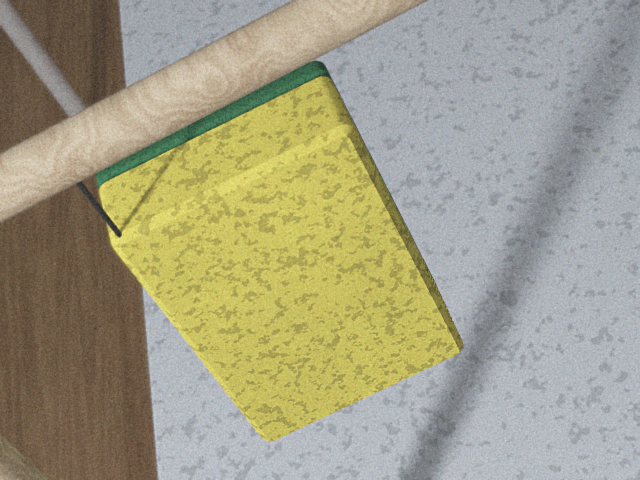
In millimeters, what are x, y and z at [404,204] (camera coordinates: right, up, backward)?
(44, 18, -704)

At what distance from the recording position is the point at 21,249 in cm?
186.4

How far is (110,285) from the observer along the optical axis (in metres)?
1.756

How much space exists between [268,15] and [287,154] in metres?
0.040

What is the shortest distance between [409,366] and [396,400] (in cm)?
23.2

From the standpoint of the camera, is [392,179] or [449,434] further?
[392,179]

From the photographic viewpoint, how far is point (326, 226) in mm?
353

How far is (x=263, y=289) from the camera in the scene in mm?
363

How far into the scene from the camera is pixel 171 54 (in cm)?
85.5

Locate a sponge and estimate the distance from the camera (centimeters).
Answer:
(280, 254), 35.5 centimeters

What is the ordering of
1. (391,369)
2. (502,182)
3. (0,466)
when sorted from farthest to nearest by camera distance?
(502,182)
(391,369)
(0,466)

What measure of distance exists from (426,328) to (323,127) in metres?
0.084

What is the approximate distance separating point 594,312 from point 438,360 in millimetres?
235

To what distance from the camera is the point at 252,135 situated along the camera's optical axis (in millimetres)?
342

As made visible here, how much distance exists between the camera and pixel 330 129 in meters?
0.333

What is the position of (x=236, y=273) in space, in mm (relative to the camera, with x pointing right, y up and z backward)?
(-22, -9, -356)

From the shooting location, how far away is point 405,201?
70.5 centimetres

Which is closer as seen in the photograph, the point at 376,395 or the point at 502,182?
the point at 376,395
